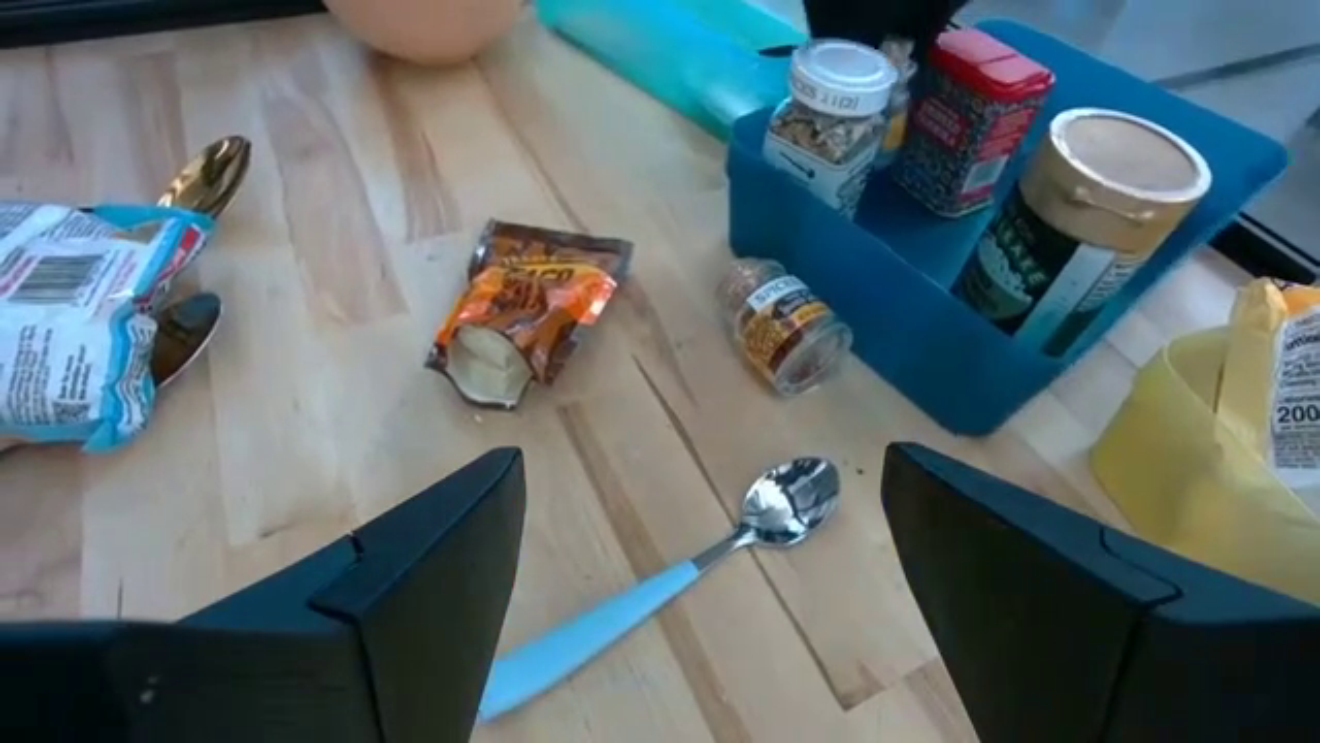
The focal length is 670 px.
Input: Express the location of the brown snack packet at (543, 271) relative to the camera as a 3D vector in mm, with the axes being x forward, y left, z up.
Output: (328, 55, 46)
Input: Give me the signed offset of the small jar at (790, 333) from the camera along each of the axes x forward, y left, z up, in mm.
Output: (282, -56, 14)
